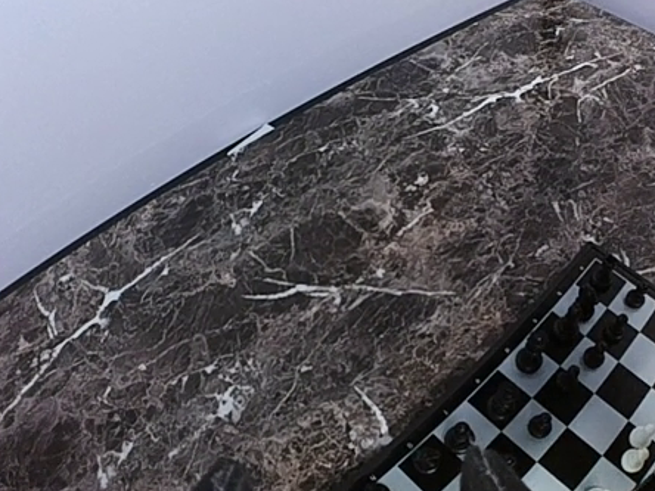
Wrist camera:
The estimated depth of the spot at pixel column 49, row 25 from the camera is 36.7 cm.
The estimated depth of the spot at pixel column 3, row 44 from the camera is 35.1 cm.
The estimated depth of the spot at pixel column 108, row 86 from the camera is 43.6 cm.
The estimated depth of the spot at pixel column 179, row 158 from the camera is 53.4 cm.
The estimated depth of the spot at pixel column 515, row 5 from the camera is 65.3 cm.
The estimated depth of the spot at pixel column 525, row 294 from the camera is 37.6 cm.
